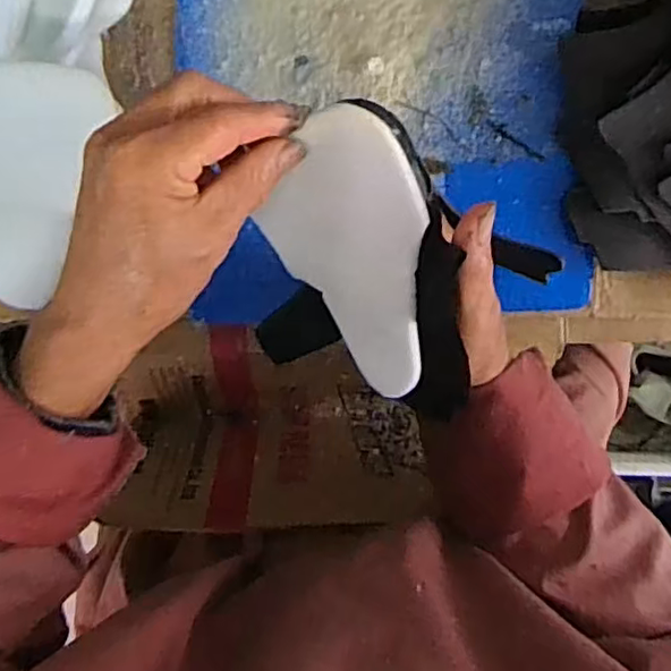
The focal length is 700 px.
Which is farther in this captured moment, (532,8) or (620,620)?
(532,8)

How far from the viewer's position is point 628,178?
0.478 metres

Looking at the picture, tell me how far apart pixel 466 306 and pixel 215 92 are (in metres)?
0.154

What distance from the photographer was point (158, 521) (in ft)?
1.638

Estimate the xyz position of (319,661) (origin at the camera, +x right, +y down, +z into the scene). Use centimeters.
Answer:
(-0.7, 14.9, 32.1)

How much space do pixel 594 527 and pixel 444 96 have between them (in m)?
0.311

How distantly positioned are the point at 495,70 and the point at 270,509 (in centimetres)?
35.5

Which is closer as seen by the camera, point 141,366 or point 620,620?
point 620,620

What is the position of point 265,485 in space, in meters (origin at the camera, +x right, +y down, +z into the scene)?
(-0.052, 0.113, 0.529)

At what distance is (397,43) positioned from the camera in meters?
0.507

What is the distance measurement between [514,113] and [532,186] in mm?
54

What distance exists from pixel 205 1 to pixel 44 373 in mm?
331

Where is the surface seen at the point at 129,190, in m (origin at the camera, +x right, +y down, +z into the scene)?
(-0.083, -0.058, 0.283)

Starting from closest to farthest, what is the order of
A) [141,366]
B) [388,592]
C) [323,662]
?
[323,662]
[388,592]
[141,366]

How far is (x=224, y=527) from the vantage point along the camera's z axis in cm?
49.7

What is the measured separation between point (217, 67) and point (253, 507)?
0.320 metres

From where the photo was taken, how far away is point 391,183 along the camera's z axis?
32.5cm

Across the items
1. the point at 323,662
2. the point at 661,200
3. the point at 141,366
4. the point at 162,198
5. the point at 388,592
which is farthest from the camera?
the point at 141,366

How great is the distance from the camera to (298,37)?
20.11 inches

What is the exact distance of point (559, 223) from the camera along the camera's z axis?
0.512 meters

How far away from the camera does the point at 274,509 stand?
0.505 meters

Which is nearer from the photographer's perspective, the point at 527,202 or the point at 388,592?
the point at 388,592

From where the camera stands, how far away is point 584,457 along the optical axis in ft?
1.330
